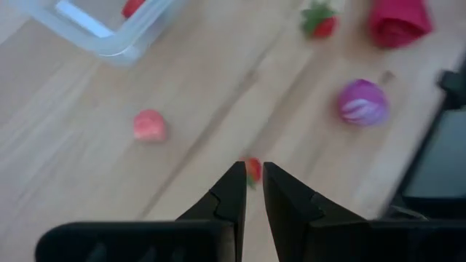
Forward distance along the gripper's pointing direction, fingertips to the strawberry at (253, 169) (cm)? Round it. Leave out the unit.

11

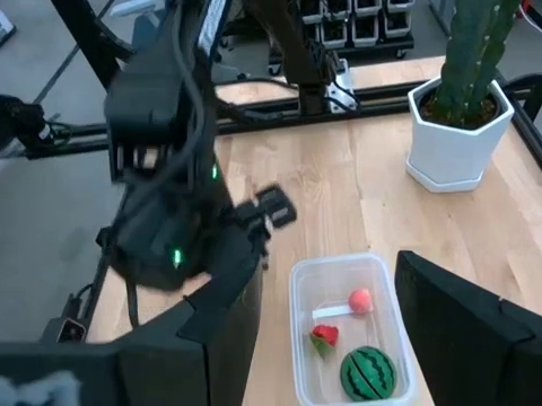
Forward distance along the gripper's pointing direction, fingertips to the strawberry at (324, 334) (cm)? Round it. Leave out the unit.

27

